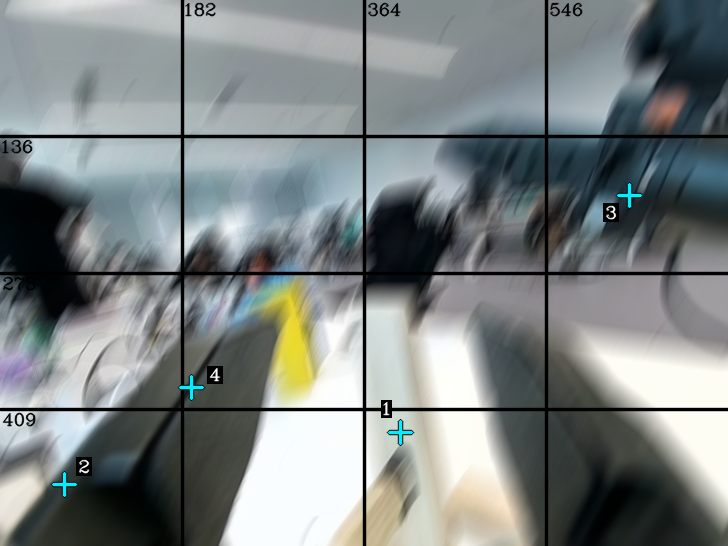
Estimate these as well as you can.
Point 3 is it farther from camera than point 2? yes
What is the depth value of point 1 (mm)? approximately 199mm
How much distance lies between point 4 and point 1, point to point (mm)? approximately 160mm
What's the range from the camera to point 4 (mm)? approximately 60mm
